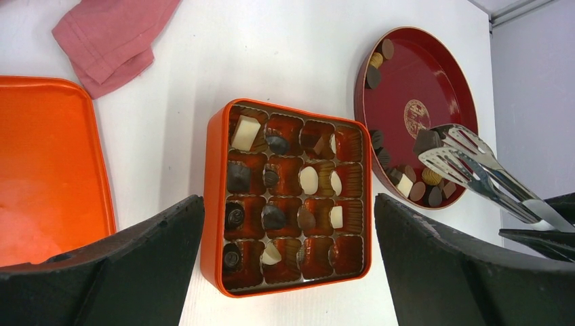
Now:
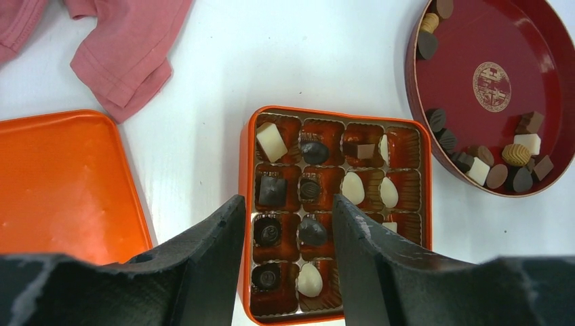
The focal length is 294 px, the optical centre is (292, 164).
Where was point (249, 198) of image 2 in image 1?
[222, 181]
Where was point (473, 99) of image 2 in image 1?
[403, 127]
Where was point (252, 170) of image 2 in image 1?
[226, 155]
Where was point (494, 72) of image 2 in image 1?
[419, 108]
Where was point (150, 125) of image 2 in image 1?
[125, 106]
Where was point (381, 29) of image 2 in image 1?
[338, 58]
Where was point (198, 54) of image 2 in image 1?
[180, 48]
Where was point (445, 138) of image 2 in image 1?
[382, 155]
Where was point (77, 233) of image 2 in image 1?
[32, 203]
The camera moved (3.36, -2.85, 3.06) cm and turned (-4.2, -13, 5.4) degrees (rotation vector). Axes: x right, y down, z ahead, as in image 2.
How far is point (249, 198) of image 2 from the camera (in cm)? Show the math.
Match in image 1: (222, 181)
Lens distortion: small
With the camera's turn undone = (222, 181) rotated by (4.2, 13, -5.4) degrees = (291, 162)
Shift in x = 291 − 249 = 42 px
Pixels from centre = 291 − 292 = -1 px
Depth = (focal length × move right − pixels from centre × move ahead) / shift = (294 × 3.36 − (-1) × 3.06) / 42 = (987.84 − (-3.06)) / 42 = 990.9 / 42 = 23.6 cm
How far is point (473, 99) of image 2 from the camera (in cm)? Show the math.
Match in image 1: (403, 127)
Lens distortion: small
With the camera's turn undone = (403, 127) rotated by (4.2, 13, -5.4) degrees = (484, 84)
Shift in y = 84 − 99 = -15 px
Pixels from centre = 84 − 164 = -80 px
Depth = (focal length × move down − pixels from centre × move ahead) / shift = (294 × (-2.85) − (-80) × 3.06) / (-15) = (-837.9 − (-244.8)) / (-15) = -593.1 / (-15) = 39.5 cm
